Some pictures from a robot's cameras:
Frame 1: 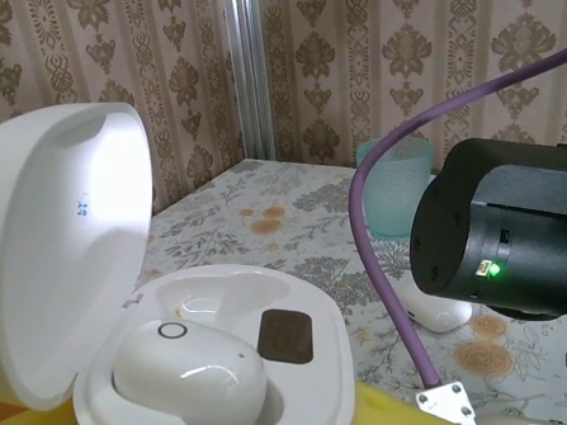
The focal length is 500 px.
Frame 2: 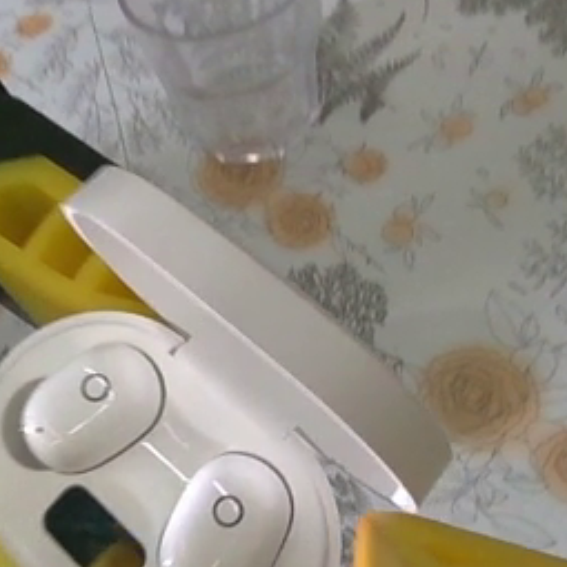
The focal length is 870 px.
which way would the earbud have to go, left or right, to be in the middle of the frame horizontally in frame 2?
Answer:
Right
